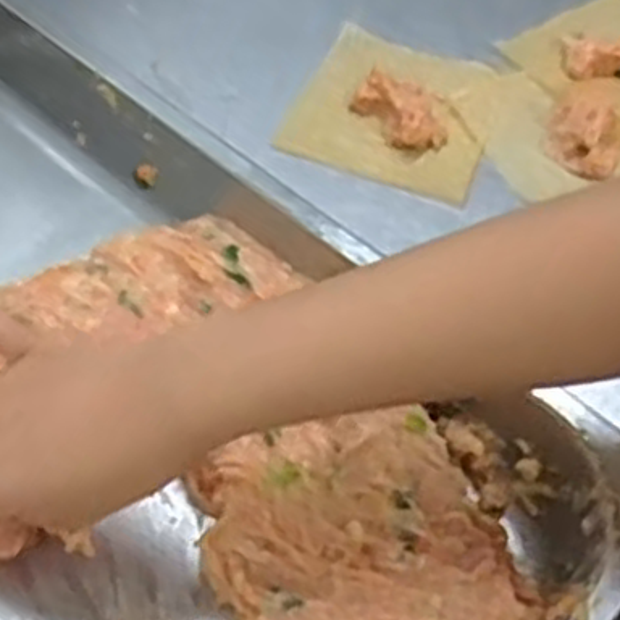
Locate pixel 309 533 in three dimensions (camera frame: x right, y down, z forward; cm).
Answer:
(0.0, 9.0, 43.9)

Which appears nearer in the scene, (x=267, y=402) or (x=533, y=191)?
(x=267, y=402)

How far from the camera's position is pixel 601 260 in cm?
34.2

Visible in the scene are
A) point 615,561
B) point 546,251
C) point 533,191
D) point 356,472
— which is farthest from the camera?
point 533,191

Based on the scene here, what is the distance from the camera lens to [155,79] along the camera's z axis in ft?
2.142

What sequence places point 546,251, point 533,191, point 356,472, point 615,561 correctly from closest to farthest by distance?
point 546,251 → point 615,561 → point 356,472 → point 533,191

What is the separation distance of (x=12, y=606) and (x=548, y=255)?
26.6 centimetres

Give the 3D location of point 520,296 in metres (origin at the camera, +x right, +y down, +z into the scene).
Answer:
(0.070, -0.005, 0.354)

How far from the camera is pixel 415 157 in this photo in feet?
2.015

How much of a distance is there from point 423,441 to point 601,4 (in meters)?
0.379

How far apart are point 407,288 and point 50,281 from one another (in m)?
0.209

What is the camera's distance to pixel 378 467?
1.471ft

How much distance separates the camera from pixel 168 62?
2.172 ft

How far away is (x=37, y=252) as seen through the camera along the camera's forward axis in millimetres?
582

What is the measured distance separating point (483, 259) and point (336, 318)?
5.5 cm

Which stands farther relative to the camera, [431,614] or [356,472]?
[356,472]

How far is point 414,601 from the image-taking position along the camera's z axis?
41.4 cm

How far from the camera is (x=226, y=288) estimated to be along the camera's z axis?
50.2 cm

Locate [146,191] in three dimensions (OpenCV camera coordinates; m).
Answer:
(-0.088, -0.064, 0.572)

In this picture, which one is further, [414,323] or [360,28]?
[360,28]

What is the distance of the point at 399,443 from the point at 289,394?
92 mm

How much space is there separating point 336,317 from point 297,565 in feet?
0.383

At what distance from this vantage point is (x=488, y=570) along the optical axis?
0.420m
